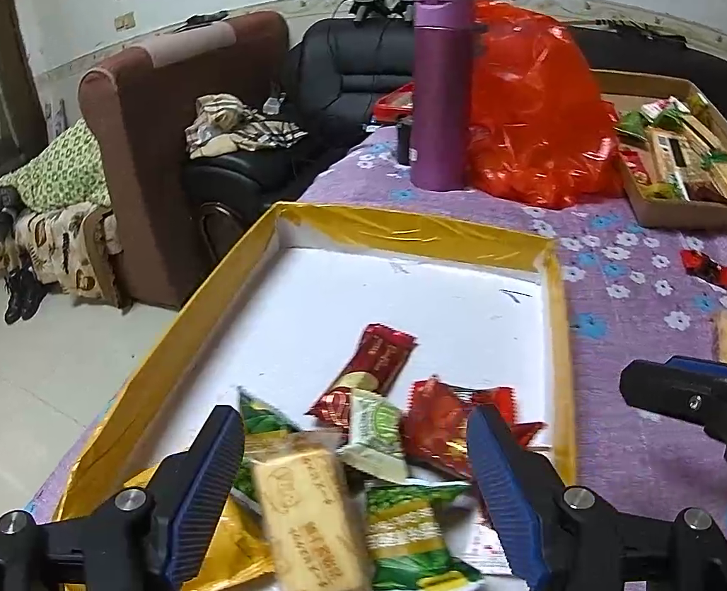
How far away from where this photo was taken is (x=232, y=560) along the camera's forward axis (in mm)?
165

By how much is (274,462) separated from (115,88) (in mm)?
1206

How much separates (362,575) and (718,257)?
44.4 centimetres

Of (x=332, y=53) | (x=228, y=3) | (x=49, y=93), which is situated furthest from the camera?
(x=49, y=93)

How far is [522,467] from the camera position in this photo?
0.085 m

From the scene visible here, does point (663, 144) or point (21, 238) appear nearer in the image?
point (663, 144)

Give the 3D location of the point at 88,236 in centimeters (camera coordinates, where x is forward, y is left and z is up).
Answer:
(137.0, 100.9, 21.8)

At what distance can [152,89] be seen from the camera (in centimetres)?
108.9

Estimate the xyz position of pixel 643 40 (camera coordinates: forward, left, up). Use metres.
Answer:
(1.172, -1.051, 0.949)

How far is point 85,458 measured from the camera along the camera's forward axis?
17.8 cm

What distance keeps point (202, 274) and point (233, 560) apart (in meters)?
1.491

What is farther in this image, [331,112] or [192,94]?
[331,112]

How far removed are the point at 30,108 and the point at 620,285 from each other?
11.390 feet

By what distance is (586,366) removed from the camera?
27.1 cm

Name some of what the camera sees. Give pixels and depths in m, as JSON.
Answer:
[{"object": "yellow box", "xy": [560, 287], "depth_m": 0.269}, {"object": "biscuit pack", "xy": [311, 535], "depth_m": 0.164}, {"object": "green packet", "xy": [411, 535], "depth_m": 0.170}]

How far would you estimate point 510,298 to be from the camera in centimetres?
32.4

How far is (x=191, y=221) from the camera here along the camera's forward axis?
1.412 meters

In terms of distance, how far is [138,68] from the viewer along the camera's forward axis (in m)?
1.015
